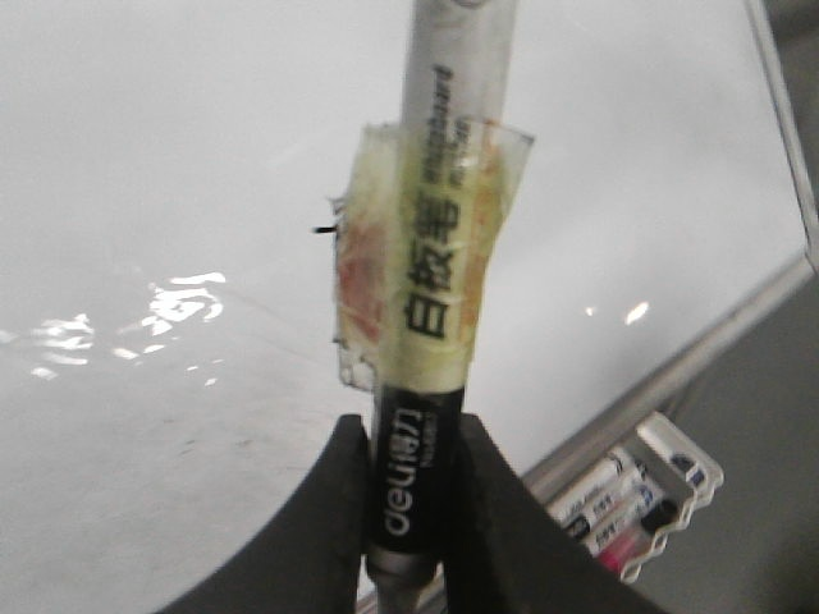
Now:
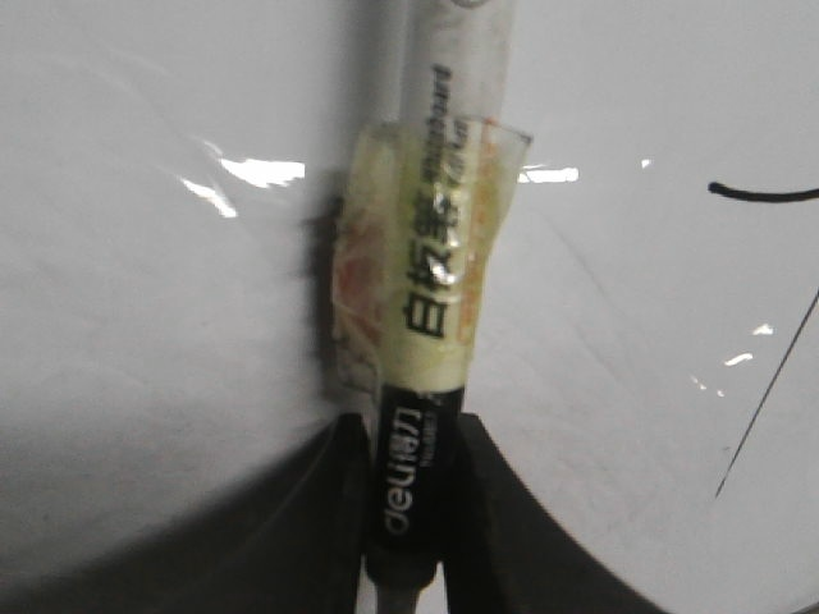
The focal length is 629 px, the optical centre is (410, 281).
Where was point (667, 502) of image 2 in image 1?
hidden
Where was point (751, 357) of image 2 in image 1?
hidden
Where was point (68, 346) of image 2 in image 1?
out of view
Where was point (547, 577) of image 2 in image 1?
on the gripper
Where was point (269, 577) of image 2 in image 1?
on the gripper
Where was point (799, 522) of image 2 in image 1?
[496, 399]
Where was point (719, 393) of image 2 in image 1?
hidden
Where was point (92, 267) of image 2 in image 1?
out of view
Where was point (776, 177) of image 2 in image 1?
hidden
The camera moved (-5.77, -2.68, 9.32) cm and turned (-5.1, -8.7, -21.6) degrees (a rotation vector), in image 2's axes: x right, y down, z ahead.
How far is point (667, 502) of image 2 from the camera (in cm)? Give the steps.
Match in image 1: hidden, so can't triangulate
Depth by eye ≈ 17.3 cm
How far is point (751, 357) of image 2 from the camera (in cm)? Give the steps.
Match in image 1: hidden, so can't triangulate
Depth by eye ≈ 17.2 cm
